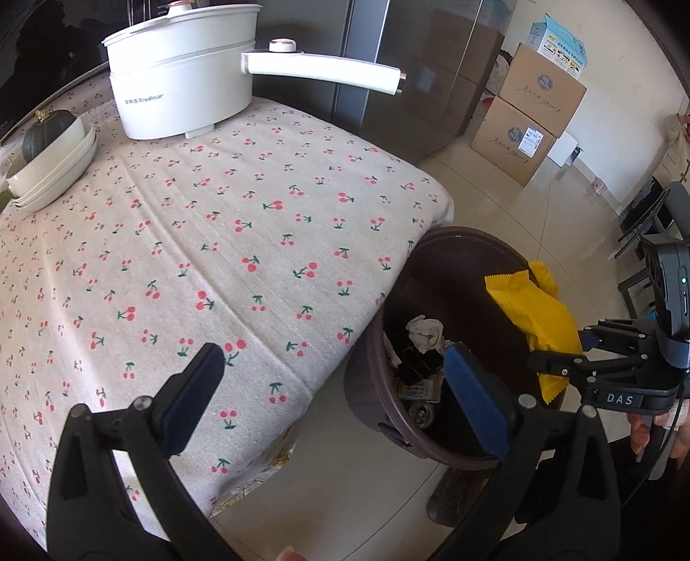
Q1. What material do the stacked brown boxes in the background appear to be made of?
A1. The stacked boxes appear to be made of cardboard.

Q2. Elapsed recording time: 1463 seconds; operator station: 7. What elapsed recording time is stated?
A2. 1463 seconds

Q3. In terms of distance to the camera, which is greater: the crumpled tissue at [425, 330] or the dark brown trash bin at [466, 233]?
A3. The crumpled tissue

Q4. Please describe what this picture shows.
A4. A hand-held gripper holds a packet over an open bin, beside a table covered with a patterned cloth on which cookware is placed.

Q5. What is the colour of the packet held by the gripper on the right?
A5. The packet is yellow.

